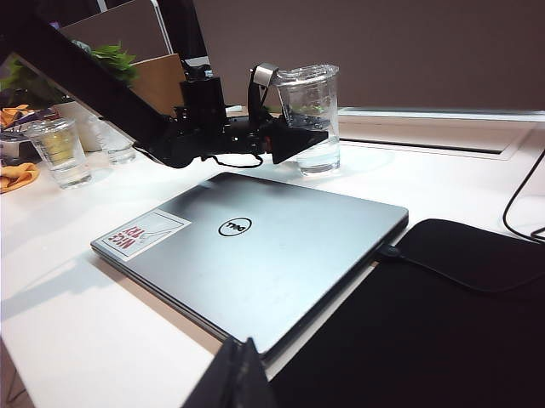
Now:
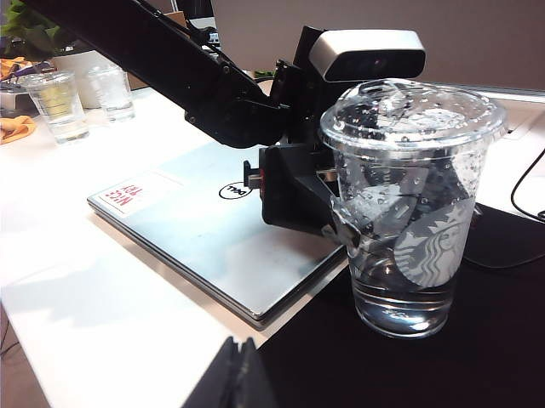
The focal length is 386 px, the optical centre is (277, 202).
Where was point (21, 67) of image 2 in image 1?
[24, 114]
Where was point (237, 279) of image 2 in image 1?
[239, 317]
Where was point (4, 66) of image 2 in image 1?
[7, 114]
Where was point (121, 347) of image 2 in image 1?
[128, 393]
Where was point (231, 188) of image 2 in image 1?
[230, 224]
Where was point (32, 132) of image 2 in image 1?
[36, 178]
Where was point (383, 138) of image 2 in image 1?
moved
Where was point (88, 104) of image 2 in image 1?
[90, 148]
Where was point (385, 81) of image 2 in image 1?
moved
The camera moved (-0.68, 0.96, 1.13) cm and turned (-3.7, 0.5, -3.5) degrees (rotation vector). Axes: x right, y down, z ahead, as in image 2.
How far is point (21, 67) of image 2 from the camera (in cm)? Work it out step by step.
Same point in image 1: (24, 114)
Lens distortion: small
With the camera's turn undone = (24, 114) rotated by (3.7, -0.5, 3.5) degrees = (21, 71)
Shift in y = 71 − 67 = 4 px, too small to triangulate
Estimated depth ≈ 131.6 cm
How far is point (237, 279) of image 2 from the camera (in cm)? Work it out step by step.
Same point in image 1: (239, 317)
Lens distortion: small
With the camera's turn undone = (239, 317) rotated by (3.7, -0.5, 3.5) degrees = (230, 288)
Shift in y = 288 − 279 = 9 px, too small to triangulate
Estimated depth ≈ 31.6 cm
